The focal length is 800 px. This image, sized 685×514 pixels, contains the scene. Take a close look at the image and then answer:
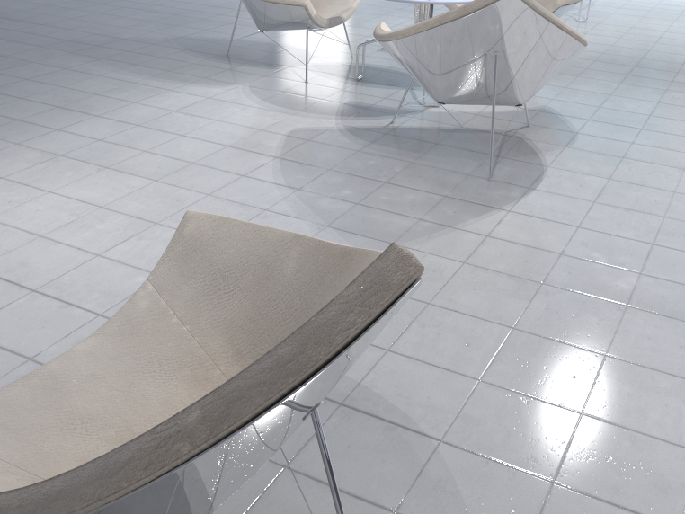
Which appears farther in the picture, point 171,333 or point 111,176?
point 111,176

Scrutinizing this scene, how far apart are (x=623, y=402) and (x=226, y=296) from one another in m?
1.01

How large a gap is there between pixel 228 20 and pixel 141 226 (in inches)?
139

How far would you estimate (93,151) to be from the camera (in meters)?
3.30

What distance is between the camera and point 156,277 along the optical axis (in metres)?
1.64

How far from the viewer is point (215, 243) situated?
164 centimetres

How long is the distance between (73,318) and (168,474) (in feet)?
4.57

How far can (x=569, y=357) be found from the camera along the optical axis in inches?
82.3

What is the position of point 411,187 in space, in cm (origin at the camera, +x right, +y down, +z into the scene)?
(27, -27, 307)

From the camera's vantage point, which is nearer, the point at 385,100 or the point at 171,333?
the point at 171,333

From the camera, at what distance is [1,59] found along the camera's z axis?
456 cm

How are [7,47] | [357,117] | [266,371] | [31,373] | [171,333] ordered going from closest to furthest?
[266,371], [31,373], [171,333], [357,117], [7,47]

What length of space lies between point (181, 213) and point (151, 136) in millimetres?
847

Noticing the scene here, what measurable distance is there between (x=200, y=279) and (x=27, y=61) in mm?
3513

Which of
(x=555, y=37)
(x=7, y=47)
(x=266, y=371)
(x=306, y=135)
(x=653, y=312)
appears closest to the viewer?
(x=266, y=371)

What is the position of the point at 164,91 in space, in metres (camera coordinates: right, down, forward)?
(-0.93, -0.86, 4.11)

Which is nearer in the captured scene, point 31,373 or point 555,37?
point 31,373

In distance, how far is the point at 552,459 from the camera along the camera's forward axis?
5.72 feet

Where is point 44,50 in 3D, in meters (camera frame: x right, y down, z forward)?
(-1.81, -1.26, 4.79)

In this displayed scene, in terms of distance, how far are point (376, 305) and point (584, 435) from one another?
3.57 feet

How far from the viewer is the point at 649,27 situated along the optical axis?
6.12 m

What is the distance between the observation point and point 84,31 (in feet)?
17.4

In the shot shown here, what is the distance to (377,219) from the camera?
9.18ft
